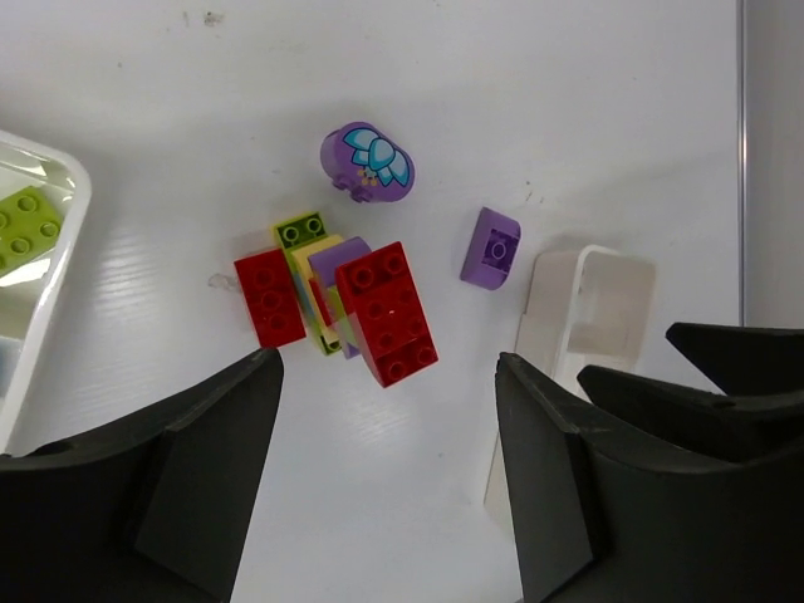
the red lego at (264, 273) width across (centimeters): 3.1
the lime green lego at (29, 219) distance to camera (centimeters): 26.7
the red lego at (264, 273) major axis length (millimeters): 63
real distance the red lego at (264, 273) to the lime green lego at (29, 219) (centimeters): 13.0
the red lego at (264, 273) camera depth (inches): 12.8
